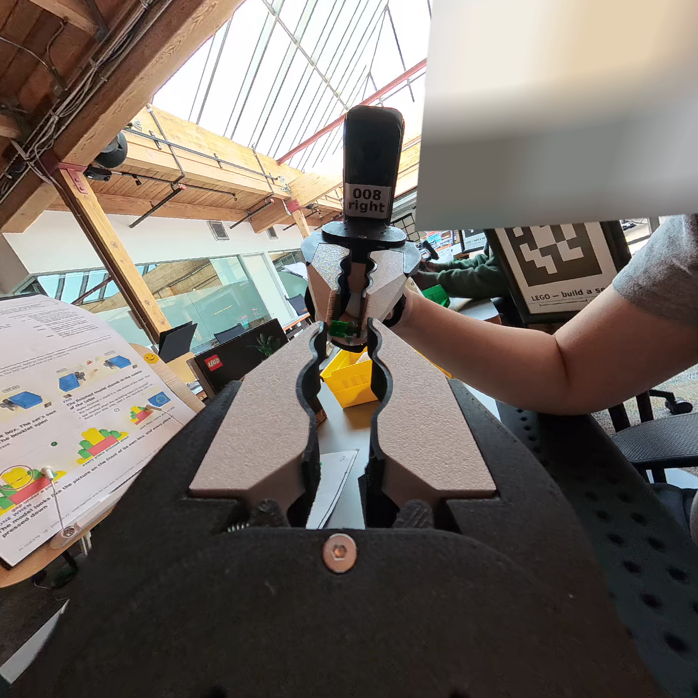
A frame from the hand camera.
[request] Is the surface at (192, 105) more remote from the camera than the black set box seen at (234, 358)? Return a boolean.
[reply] true
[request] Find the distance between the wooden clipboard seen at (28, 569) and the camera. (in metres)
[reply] approximately 0.335 m
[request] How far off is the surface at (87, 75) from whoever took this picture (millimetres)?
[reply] approximately 2164 mm
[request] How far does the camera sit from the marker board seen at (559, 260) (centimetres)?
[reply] approximately 56.6 cm
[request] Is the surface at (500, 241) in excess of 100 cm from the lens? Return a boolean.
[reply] false
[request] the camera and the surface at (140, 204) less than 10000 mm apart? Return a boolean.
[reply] true
